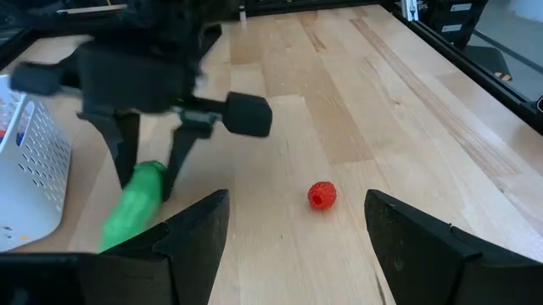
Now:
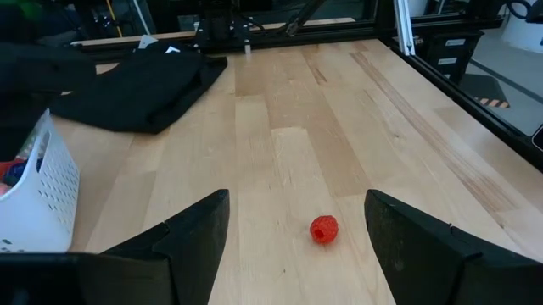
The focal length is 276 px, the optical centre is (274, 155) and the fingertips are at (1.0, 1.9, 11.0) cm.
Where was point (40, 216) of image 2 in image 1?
[25, 193]
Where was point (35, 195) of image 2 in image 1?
[17, 170]
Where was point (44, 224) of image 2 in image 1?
[30, 202]
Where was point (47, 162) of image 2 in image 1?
[30, 135]
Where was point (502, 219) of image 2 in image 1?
[503, 184]
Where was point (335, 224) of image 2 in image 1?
[333, 190]
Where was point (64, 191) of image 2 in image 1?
[52, 165]
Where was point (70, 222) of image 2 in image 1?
[60, 198]
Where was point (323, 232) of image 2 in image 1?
[321, 198]
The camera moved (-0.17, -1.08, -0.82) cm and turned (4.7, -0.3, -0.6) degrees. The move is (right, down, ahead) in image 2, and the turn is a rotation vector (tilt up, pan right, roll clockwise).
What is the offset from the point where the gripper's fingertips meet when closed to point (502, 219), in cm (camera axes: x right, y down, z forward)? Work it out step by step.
Same point in image 1: (503, 184)
Lens distortion: small
With the camera's turn undone = (503, 184) rotated by (-4.7, 0.3, 0.6) degrees = (508, 210)
Parallax in y = 210 - 219 = -9 px, too small to triangulate
Depth by eye ≈ 25.1 cm
Right of the camera ≈ 21.1 cm
Down from the camera ≈ 6.0 cm
From the fingertips = (right, down, depth) - fingertips = (21.1, 6.0, 25.1) - (1.0, 1.9, 11.0) = (20.1, 4.1, 14.1) cm
Is that point where the fingertips would close? no
